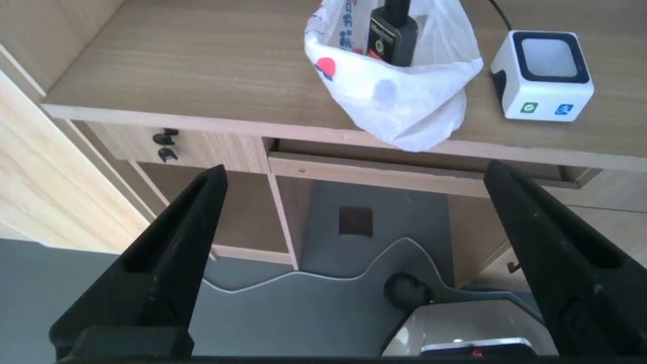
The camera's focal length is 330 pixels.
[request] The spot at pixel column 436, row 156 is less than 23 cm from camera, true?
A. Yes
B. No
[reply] B. No
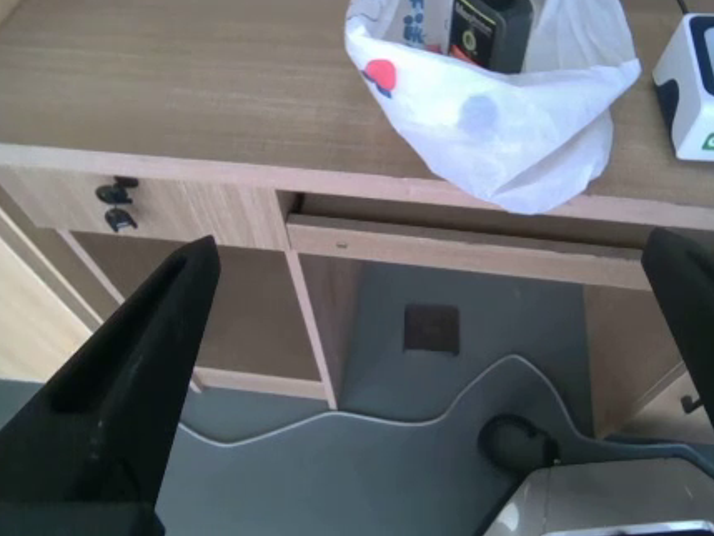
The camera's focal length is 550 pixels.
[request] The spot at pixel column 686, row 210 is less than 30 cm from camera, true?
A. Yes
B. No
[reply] B. No
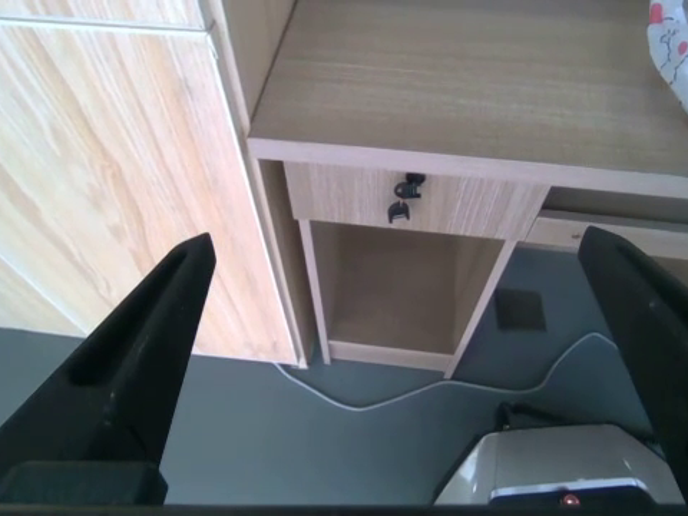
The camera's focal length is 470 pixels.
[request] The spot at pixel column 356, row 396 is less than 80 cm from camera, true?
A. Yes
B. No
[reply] B. No
